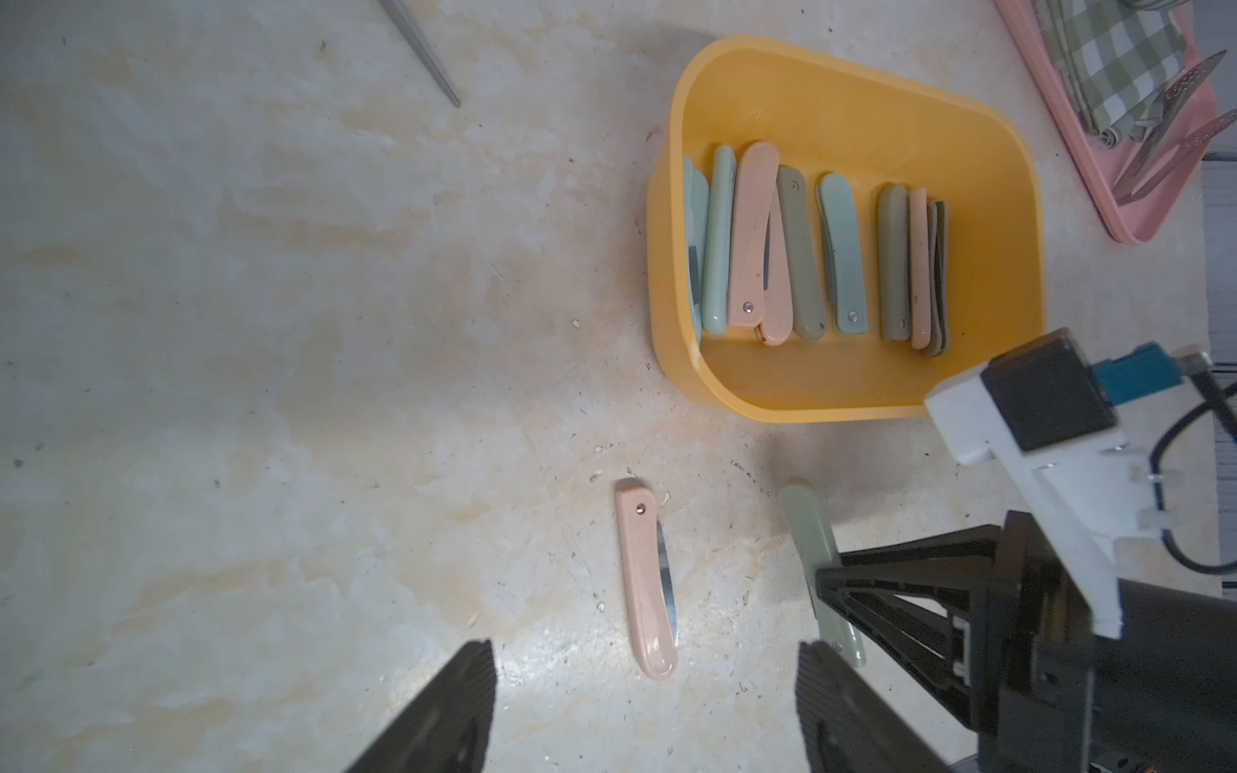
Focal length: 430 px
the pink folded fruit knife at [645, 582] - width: 2.7 cm
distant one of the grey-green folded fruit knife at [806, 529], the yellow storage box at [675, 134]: the grey-green folded fruit knife
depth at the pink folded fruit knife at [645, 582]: 23.1 cm
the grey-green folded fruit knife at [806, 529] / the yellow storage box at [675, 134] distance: 19.8 cm
